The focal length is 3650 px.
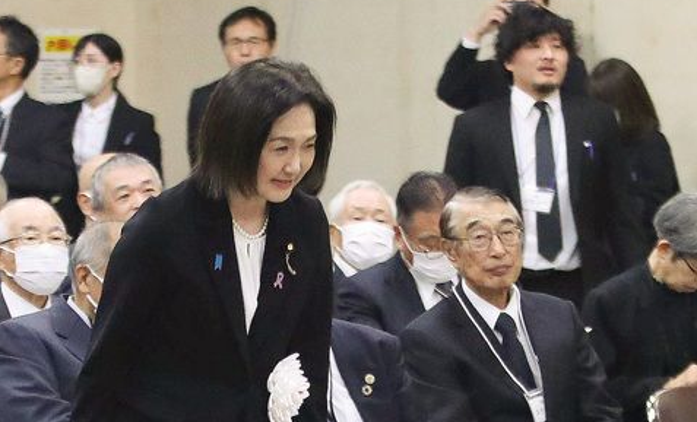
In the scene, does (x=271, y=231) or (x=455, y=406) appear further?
(x=455, y=406)

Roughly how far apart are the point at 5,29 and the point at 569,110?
9.76 feet

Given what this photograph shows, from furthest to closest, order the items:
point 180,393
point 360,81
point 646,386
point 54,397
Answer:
1. point 360,81
2. point 646,386
3. point 54,397
4. point 180,393

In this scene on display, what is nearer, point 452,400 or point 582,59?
point 452,400

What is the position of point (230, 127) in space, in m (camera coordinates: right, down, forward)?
(-0.22, -0.15, 6.78)

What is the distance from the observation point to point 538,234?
1303 cm

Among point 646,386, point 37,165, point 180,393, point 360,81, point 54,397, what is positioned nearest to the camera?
point 180,393

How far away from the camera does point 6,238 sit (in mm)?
11365

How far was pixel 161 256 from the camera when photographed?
6889mm

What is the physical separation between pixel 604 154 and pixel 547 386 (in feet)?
9.78

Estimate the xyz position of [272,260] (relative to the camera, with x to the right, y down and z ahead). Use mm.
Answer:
(-148, 97, 7101)

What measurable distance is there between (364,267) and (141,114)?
2337mm

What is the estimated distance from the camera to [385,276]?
1195 cm

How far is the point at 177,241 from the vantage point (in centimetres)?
690

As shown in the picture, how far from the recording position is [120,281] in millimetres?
6924

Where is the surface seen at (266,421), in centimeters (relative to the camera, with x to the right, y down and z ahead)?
(-16, 41, 709)

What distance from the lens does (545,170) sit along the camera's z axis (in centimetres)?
1313

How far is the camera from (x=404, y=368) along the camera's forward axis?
34.2 ft

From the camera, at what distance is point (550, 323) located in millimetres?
10601

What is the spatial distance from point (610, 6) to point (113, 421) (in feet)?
32.3

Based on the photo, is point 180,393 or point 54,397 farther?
point 54,397

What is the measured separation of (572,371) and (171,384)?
370 centimetres

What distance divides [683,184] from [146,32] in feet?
14.8
